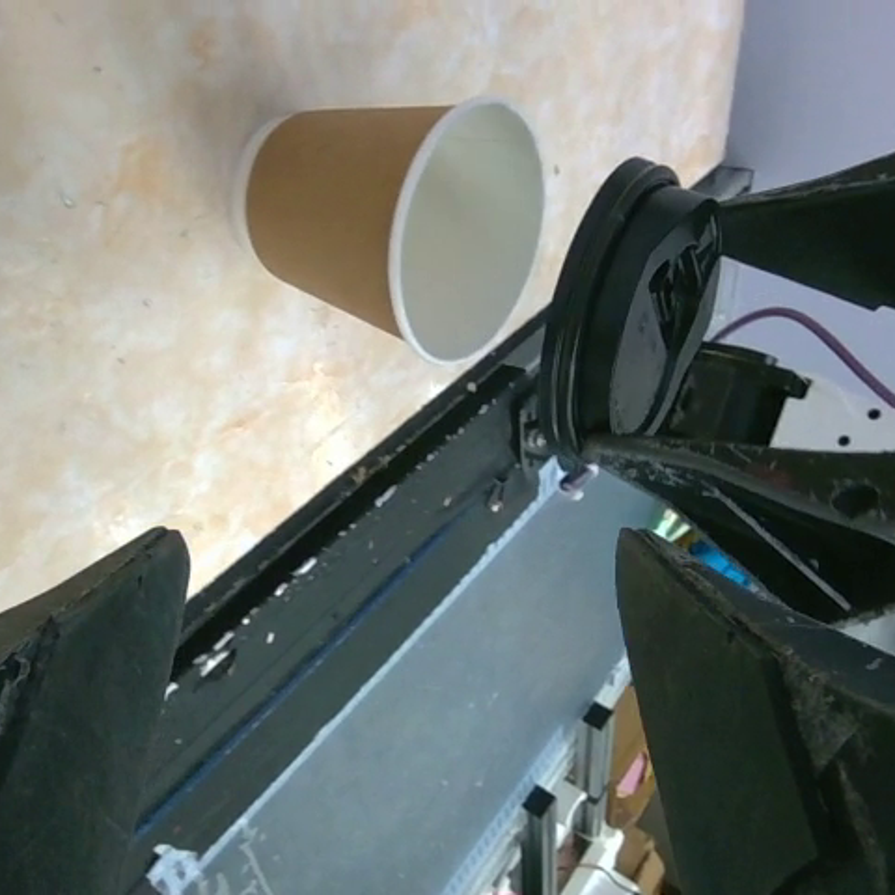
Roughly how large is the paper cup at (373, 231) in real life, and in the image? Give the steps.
Real size ≈ 11.1 cm
Edge pixels: (239, 231), (539, 231)
Size in the image = 539 − 239 = 300 px
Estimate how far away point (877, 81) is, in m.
0.648
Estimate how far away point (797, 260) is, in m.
0.240
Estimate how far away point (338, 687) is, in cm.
46.5
